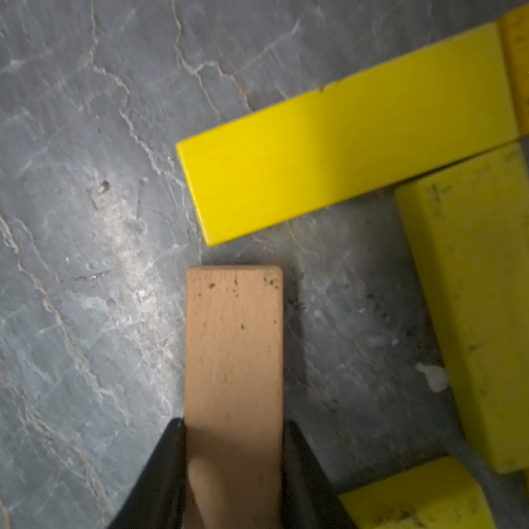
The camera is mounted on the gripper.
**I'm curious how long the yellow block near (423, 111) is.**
roughly 8.6cm

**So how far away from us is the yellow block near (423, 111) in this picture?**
roughly 7.8cm

